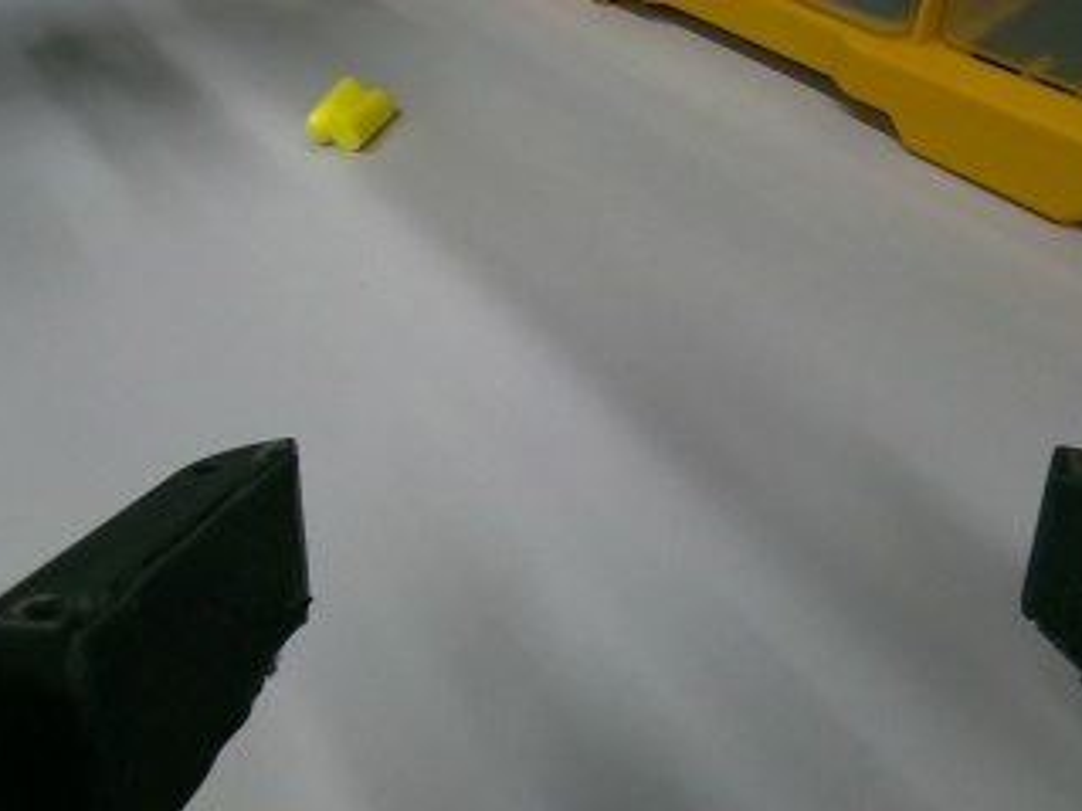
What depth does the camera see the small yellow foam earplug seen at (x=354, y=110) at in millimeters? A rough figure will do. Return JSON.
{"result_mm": 244}
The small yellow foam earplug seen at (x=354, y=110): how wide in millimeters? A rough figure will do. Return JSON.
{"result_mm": 25}
